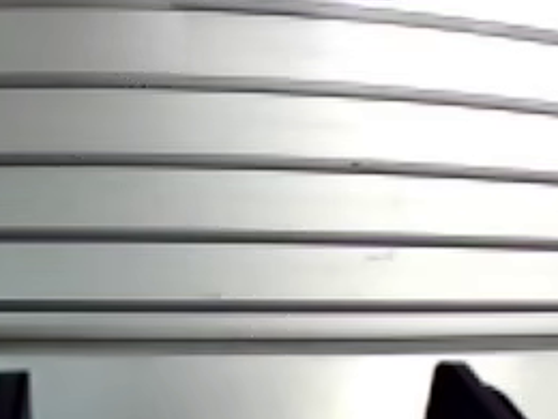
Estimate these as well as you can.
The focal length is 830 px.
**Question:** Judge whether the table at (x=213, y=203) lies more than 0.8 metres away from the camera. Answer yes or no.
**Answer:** No

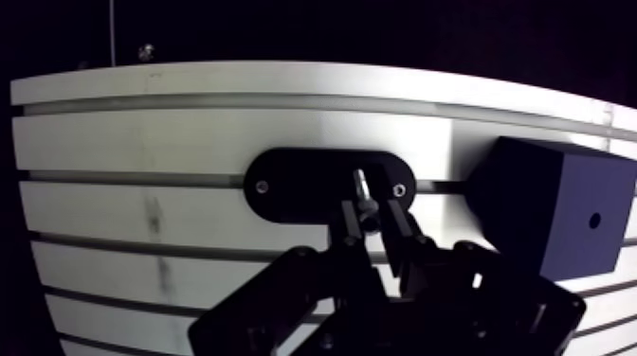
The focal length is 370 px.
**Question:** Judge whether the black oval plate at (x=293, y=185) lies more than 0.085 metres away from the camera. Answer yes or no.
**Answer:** Yes

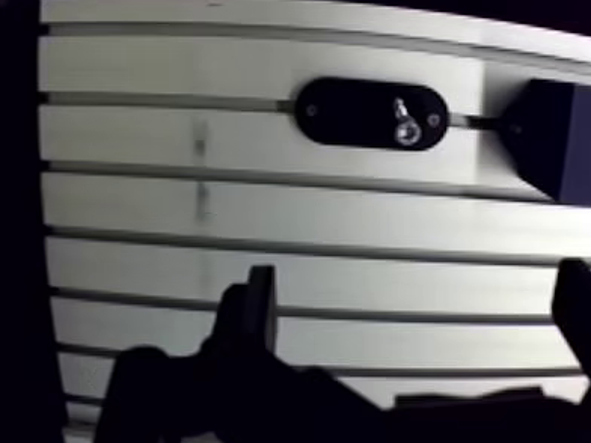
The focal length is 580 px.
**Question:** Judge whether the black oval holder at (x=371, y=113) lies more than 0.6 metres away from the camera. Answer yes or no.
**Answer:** No

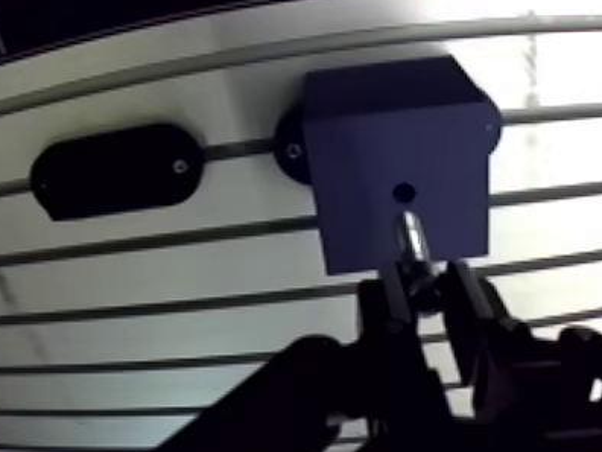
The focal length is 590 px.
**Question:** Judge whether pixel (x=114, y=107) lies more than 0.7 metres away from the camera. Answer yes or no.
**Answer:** No

